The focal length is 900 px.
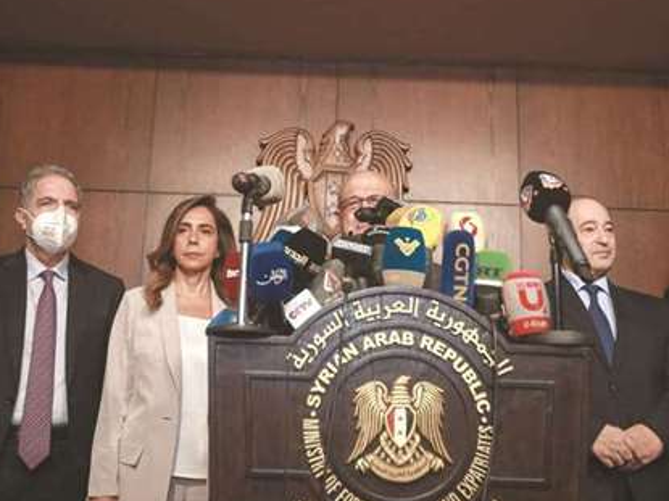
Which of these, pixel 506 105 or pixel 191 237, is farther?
pixel 506 105

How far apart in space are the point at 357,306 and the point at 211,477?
45 centimetres

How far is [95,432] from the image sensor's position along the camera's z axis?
2.78 m

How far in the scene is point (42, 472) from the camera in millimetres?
2778

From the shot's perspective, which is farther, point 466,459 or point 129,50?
point 129,50

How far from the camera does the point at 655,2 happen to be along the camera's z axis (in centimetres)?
370

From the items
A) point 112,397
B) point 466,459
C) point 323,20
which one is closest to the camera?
point 466,459

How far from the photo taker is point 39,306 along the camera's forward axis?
294 centimetres

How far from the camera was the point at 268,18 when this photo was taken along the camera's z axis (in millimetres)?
3970

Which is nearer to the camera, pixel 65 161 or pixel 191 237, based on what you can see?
pixel 191 237

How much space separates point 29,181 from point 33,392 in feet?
2.46

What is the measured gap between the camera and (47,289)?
2977 millimetres

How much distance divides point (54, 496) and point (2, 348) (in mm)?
487

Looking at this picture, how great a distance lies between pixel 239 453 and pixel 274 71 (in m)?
2.87

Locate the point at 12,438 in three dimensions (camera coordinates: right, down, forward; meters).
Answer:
(-0.98, 0.57, 2.77)

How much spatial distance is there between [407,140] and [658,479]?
2.13 meters

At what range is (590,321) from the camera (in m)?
2.88

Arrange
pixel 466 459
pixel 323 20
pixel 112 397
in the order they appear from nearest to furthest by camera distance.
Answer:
pixel 466 459 → pixel 112 397 → pixel 323 20

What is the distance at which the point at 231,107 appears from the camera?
4.36m

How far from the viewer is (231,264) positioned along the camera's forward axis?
8.93 feet

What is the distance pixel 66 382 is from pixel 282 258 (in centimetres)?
125

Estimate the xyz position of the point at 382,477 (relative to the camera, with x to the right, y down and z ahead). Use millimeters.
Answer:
(97, 454, 1807)

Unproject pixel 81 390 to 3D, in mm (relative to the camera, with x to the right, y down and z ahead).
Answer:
(-806, 446, 2890)
